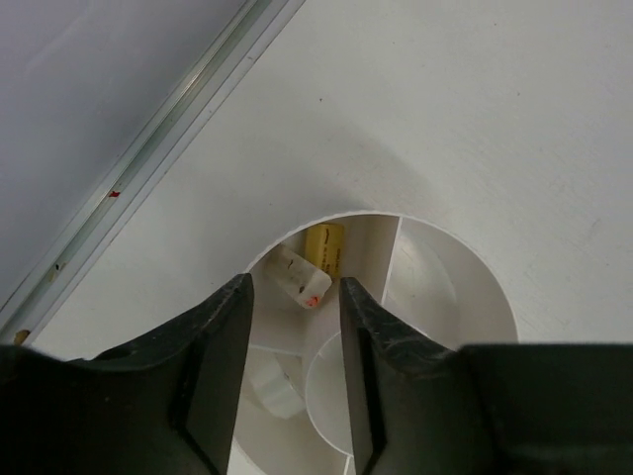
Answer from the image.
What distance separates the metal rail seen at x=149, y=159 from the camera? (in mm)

283

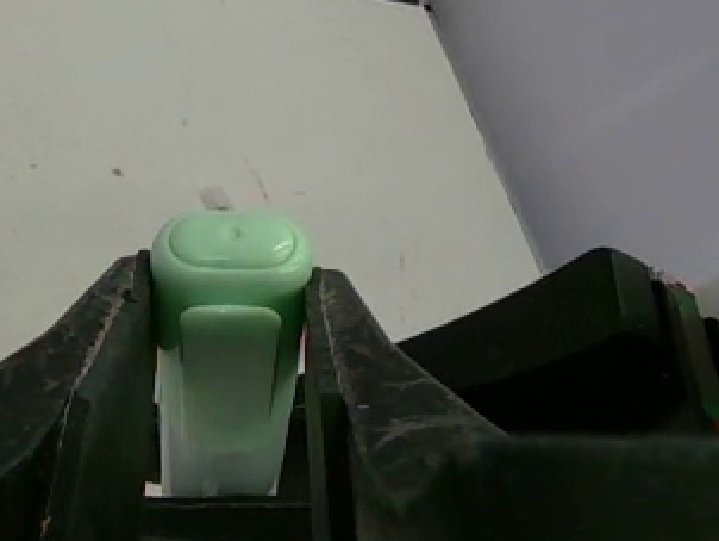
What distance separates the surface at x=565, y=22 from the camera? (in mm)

846

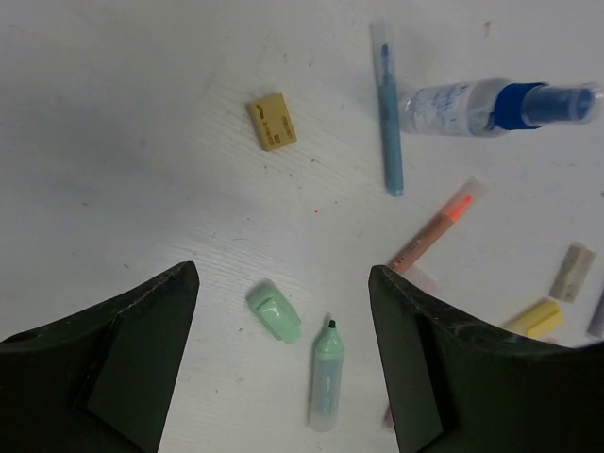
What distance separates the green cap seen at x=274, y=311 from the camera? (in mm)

269

